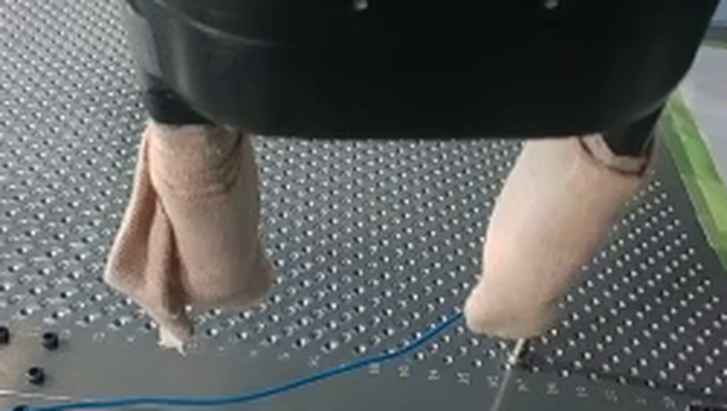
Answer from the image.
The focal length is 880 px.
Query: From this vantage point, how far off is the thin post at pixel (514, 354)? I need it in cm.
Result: Approx. 60.2 centimetres.
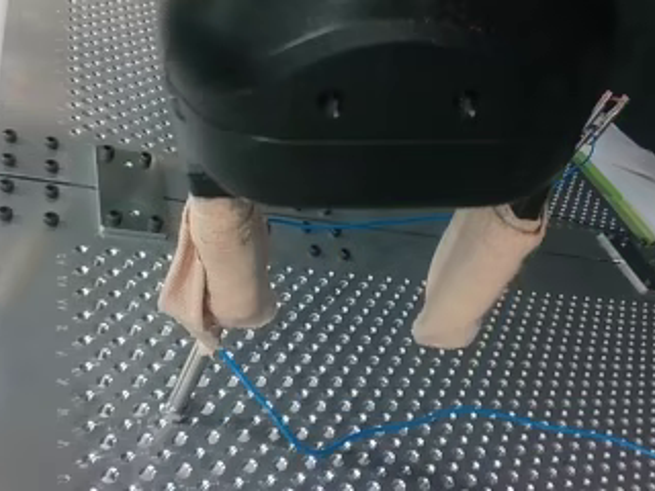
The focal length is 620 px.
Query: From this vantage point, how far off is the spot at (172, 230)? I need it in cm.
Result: Approx. 48.9 centimetres.
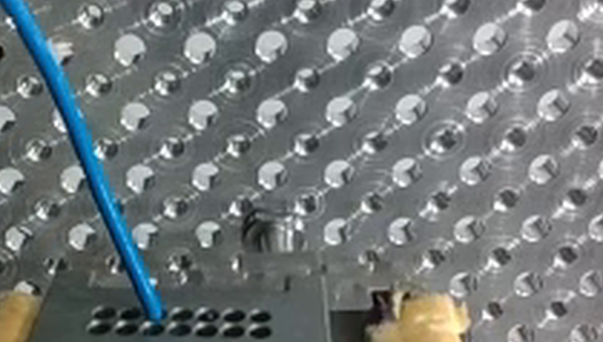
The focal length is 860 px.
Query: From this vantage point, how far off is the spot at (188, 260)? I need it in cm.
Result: Approx. 27.2 centimetres.
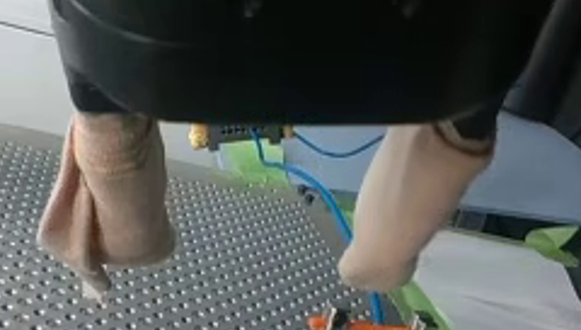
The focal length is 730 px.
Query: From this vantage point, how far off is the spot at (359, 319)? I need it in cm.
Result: Approx. 60.0 centimetres.
